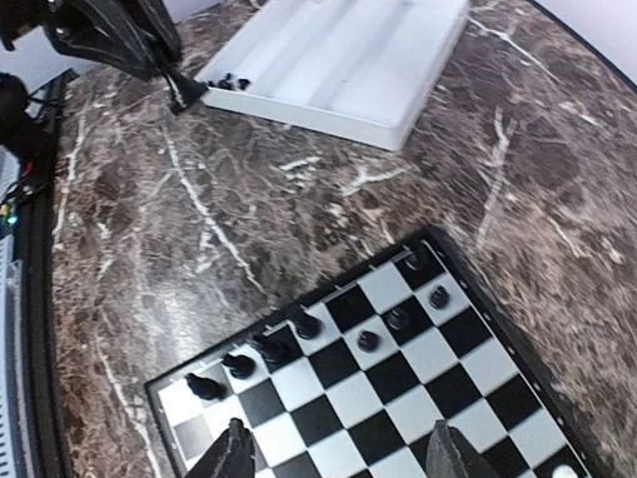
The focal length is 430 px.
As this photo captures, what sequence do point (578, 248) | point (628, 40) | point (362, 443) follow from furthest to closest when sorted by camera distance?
point (628, 40), point (578, 248), point (362, 443)

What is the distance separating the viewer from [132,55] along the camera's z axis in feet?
0.496

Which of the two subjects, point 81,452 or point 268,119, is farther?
point 268,119

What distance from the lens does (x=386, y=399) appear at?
0.288 metres

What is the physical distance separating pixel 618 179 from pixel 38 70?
918mm

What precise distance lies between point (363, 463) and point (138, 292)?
0.267 meters

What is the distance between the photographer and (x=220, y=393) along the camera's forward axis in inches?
12.47

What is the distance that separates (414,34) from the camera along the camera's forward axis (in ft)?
1.596

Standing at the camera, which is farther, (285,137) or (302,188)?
(285,137)

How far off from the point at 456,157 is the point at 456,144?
0.053ft

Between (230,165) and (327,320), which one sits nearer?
(327,320)

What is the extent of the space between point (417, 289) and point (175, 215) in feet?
0.850

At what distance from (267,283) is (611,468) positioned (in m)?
0.322

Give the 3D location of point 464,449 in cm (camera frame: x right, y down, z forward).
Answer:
(3.0, 4.4, 7.9)

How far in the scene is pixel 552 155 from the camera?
36.6 cm

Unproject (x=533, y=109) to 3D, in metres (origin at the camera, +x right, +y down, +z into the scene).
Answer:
(0.224, -0.135, 0.396)

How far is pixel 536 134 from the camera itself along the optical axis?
1.249ft

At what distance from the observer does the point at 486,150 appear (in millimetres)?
386

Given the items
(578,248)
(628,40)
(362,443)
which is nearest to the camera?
(362,443)

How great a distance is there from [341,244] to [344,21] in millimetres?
338

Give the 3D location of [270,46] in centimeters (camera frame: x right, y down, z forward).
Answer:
(-6.5, -25.6, 53.4)

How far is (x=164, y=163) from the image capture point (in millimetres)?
476

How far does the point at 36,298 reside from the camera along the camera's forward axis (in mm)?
429
